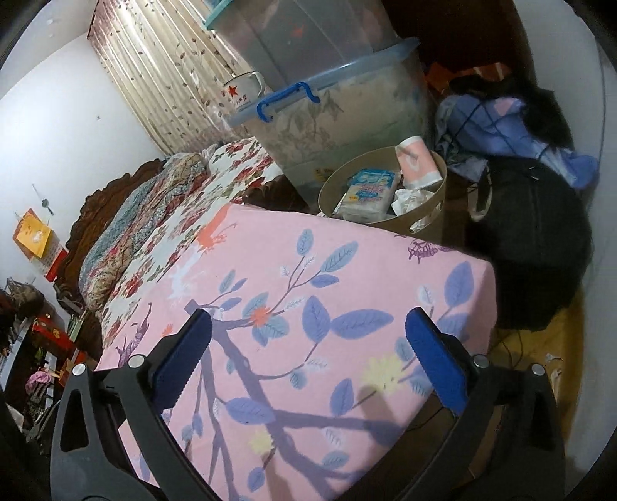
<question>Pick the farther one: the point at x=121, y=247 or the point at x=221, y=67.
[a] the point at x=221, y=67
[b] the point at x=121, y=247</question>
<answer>b</answer>
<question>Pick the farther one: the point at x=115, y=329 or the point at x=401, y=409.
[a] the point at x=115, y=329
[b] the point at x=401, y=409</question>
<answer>a</answer>
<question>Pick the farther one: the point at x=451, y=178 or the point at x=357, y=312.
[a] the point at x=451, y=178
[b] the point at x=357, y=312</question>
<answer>a</answer>
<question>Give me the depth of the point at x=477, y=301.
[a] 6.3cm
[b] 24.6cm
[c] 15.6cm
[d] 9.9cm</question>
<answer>c</answer>
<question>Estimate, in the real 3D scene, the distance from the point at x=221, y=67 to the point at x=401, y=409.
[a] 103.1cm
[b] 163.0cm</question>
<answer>b</answer>
